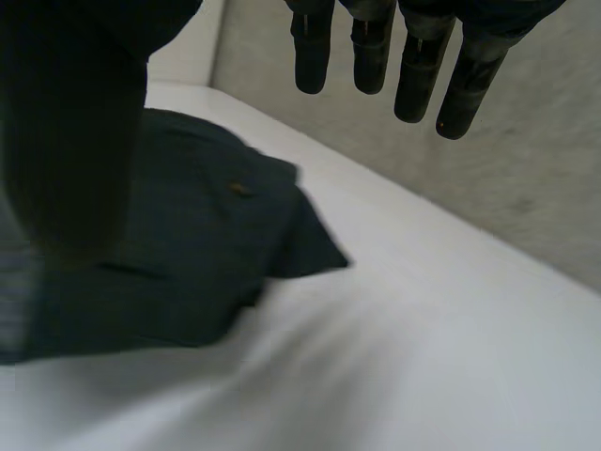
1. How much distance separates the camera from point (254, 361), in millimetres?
It's roughly 277mm from the lens.
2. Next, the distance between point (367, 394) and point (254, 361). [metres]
It comes to 0.090m.
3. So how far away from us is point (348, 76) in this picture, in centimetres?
Depth: 74.0cm.
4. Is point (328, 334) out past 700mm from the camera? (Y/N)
N
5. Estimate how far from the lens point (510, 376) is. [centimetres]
34.9cm or so.
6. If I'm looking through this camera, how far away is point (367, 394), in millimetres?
Close to 282mm.
